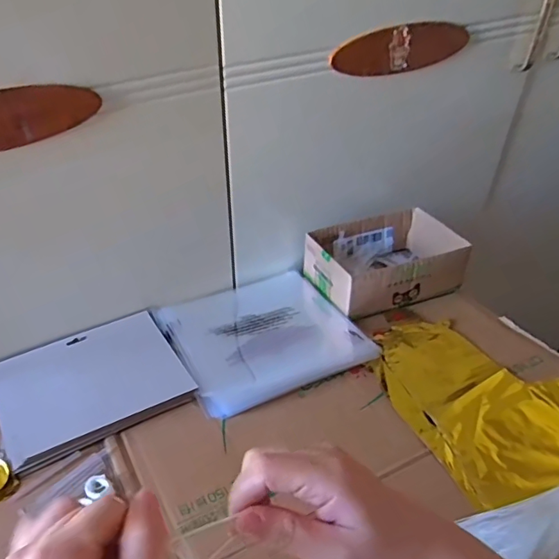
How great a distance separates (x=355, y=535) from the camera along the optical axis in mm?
224

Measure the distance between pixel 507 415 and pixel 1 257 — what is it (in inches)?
24.96

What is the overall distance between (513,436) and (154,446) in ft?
1.221

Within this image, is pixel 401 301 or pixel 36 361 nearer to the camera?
pixel 36 361

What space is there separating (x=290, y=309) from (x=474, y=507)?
0.329 m

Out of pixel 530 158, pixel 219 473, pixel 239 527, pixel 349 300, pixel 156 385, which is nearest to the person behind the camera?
pixel 239 527

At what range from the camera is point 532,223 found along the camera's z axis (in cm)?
118.1

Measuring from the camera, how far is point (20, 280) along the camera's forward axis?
64.4cm

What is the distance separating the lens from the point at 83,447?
48.7 cm

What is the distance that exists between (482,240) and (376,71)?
715 mm

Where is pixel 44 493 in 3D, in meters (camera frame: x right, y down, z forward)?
(-0.228, 0.208, 0.437)

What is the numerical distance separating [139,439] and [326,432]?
19.9cm

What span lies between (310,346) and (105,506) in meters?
0.414

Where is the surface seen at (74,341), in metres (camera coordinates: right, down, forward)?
(-0.262, 0.082, 0.608)

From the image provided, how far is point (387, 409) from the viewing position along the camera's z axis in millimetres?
542

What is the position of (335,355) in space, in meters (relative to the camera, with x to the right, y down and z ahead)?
(0.067, 0.096, 0.600)

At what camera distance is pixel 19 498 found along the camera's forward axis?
434mm

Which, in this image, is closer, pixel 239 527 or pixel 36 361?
pixel 239 527

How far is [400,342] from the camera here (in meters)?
0.631

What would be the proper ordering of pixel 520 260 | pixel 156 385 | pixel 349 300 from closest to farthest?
pixel 156 385 → pixel 349 300 → pixel 520 260

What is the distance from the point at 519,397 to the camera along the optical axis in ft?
1.799

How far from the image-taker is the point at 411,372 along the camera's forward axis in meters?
0.588

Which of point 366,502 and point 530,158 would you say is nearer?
point 366,502
